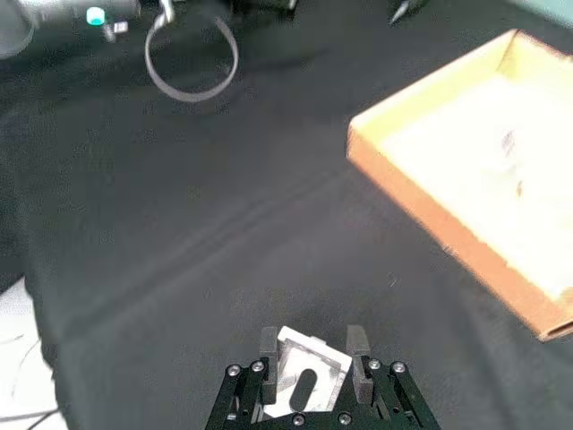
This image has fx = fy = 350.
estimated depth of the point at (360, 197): 29 cm.
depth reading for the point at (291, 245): 27 cm.
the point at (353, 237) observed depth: 27 cm.
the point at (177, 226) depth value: 29 cm.
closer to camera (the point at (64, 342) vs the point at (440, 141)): The point at (64, 342).
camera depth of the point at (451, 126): 33 cm.
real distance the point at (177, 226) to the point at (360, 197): 15 cm.
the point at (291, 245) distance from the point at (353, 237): 5 cm.
